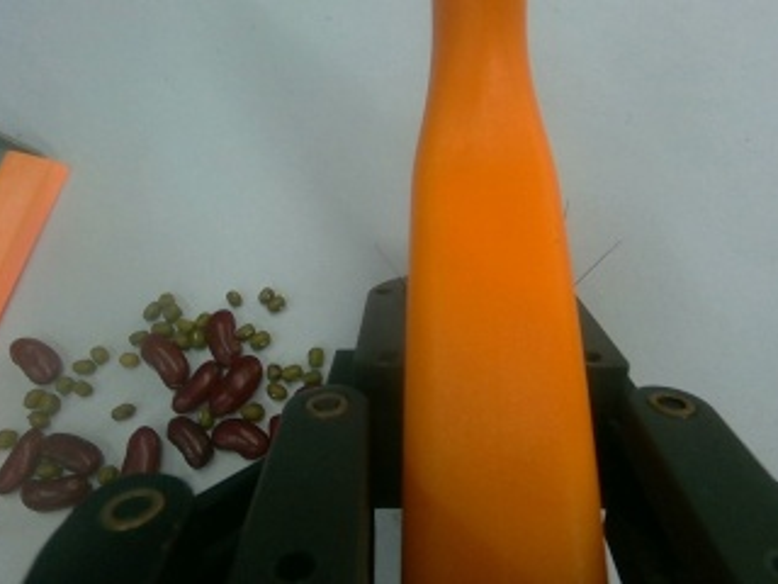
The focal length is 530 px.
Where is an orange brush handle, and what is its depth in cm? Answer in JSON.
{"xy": [502, 490], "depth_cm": 6.4}
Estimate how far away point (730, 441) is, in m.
0.065
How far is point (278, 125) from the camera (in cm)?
17.0
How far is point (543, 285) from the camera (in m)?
0.076
